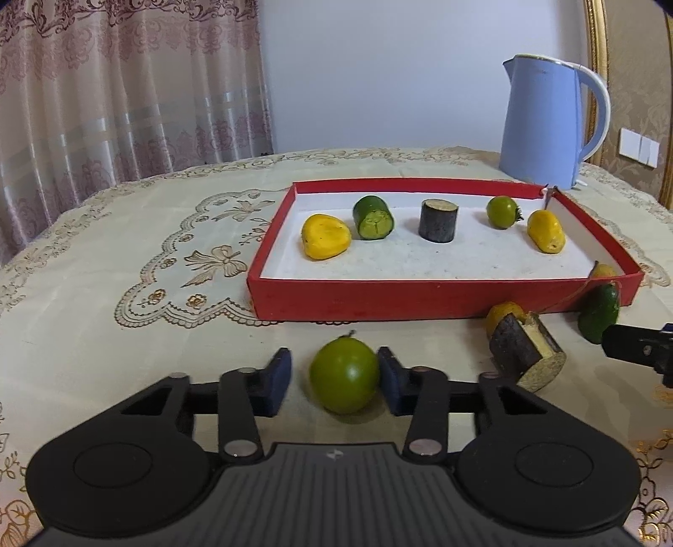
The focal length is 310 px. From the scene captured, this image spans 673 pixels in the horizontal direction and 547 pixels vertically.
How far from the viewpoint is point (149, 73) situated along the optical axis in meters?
0.674

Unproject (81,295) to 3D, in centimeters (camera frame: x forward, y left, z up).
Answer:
(23.8, 25.1, -1.6)

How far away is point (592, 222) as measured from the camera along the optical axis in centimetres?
24.0

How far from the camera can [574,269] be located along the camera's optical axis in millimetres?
229

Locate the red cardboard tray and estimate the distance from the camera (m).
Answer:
(421, 297), 0.180 m

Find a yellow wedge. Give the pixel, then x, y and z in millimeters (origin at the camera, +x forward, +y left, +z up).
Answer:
(546, 232), at (246, -200, 45)

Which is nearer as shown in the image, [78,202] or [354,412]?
[354,412]

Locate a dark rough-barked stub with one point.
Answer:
[438,220]

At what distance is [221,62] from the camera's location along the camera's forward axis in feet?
3.075

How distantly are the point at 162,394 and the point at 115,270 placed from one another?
263 mm

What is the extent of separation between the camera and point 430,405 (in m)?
0.077

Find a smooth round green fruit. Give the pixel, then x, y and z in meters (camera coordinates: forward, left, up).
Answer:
[345,375], at (0.126, -0.005, -0.040)

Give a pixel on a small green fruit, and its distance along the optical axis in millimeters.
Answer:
(502, 213), 280 millimeters

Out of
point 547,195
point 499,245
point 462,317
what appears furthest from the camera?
point 547,195

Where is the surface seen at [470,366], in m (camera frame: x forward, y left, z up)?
(0.161, -0.077, -0.049)

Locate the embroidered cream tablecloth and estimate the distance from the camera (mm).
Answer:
[126,261], 285 mm

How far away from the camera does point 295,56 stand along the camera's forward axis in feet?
3.391

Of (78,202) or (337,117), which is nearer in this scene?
(78,202)

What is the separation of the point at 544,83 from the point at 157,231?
0.609 metres

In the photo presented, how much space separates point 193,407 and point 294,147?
1343 mm

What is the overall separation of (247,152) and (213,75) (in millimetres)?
380

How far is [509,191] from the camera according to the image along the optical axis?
321 mm

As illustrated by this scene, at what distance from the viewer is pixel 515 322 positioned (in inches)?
5.82
